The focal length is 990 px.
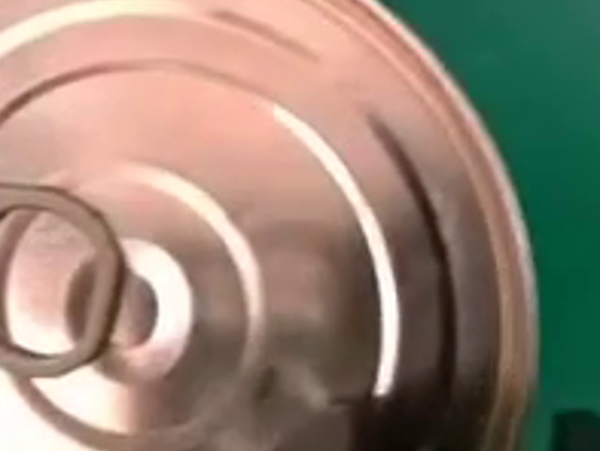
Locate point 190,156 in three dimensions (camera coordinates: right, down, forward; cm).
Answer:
(-1.1, -0.7, 10.2)

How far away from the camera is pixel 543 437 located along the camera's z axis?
131mm

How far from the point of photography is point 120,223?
4.04 inches

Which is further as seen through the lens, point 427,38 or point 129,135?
point 427,38

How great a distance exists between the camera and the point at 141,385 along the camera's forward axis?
0.338 ft

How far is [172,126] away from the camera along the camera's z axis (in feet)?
0.34

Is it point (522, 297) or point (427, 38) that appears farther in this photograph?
point (427, 38)

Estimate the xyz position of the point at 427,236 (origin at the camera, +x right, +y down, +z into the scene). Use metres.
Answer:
(0.013, 0.001, 0.099)

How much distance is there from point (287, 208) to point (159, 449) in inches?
1.11

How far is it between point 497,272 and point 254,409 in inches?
1.11

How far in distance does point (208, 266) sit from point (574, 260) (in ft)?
0.17

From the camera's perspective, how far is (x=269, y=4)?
0.330ft

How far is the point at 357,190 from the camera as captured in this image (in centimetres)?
10.0

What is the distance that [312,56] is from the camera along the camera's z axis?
0.328 feet

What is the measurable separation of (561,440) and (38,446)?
56 millimetres

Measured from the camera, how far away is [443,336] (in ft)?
0.33

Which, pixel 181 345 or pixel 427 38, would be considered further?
pixel 427 38

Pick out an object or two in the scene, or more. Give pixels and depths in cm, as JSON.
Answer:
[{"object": "bronze-lidded tin", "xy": [159, 281], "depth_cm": 10.2}]
